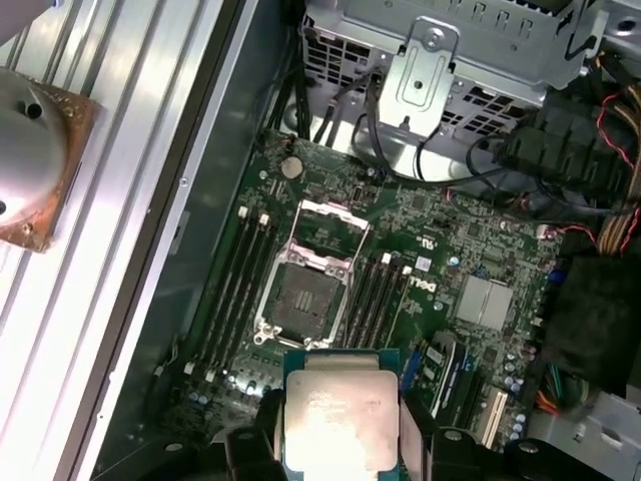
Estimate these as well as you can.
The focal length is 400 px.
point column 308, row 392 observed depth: 148 mm
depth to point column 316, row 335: 366 mm
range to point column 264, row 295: 368 mm
